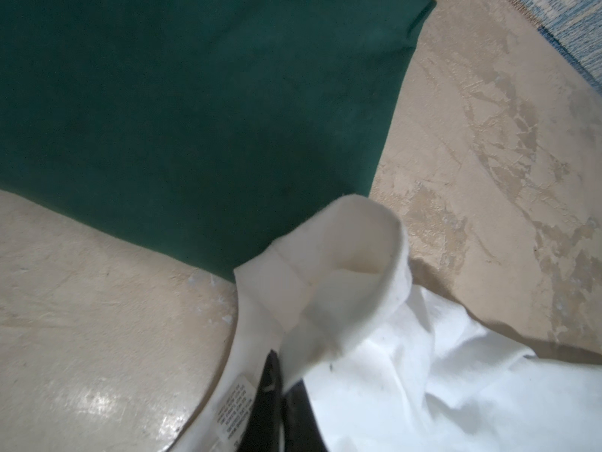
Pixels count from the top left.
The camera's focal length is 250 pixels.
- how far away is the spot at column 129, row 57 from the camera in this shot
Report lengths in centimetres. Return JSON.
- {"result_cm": 12.5}
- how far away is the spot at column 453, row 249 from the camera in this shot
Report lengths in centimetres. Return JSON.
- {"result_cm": 23.6}
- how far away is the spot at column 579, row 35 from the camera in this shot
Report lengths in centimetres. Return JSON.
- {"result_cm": 31.1}
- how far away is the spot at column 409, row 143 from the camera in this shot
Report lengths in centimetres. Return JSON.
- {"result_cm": 22.2}
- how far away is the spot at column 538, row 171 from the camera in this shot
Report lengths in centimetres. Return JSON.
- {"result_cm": 28.1}
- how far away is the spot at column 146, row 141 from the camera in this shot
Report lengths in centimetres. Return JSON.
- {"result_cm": 12.4}
